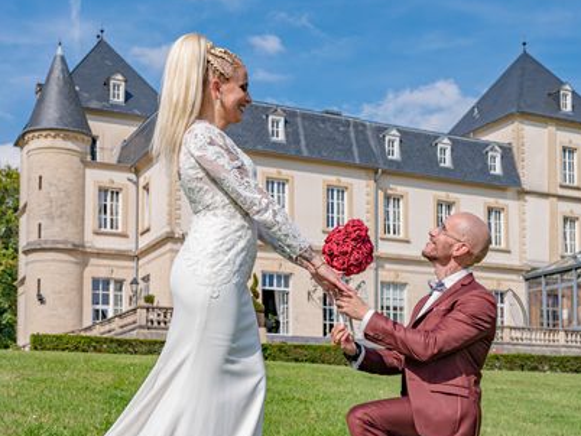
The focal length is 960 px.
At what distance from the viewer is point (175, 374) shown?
4.60m

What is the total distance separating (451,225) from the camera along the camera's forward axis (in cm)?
448

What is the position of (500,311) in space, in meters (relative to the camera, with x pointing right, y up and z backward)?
(7.89, -3.50, -35.82)

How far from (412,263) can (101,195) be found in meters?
11.5

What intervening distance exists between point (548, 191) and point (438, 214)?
4.79 metres

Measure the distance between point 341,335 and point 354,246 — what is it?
423 millimetres

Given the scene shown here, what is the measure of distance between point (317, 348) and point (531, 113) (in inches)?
765

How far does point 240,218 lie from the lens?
186 inches

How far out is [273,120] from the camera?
34181 millimetres

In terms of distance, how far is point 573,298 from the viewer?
34471 millimetres

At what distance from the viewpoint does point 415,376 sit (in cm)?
431

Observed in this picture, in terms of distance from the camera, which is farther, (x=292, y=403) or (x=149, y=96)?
(x=149, y=96)

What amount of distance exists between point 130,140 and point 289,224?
31914 mm

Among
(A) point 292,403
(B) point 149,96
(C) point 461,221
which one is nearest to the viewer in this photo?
(C) point 461,221

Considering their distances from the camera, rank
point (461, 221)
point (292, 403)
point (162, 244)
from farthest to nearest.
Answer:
point (162, 244)
point (292, 403)
point (461, 221)

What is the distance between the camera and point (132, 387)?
1073 cm

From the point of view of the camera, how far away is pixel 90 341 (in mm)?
21952

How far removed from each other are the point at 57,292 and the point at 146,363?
62.7ft

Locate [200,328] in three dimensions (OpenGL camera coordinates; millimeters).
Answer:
(-429, -525, -4577)

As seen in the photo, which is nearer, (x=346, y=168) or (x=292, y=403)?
(x=292, y=403)

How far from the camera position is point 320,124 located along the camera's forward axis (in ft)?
116

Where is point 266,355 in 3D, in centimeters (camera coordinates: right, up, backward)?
(-54, -315, -2191)

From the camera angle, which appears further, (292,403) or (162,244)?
(162,244)
